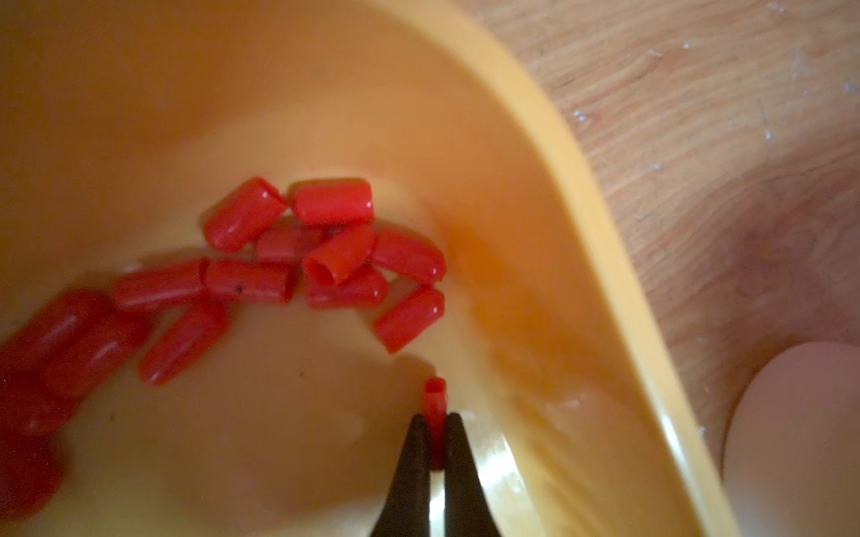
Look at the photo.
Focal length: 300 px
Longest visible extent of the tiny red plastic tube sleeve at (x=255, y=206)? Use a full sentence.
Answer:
Tip to tip, the tiny red plastic tube sleeve at (x=255, y=206) measures about 23mm.
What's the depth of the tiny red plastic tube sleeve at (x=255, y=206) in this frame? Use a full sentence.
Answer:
The tiny red plastic tube sleeve at (x=255, y=206) has a depth from the camera of 85mm.
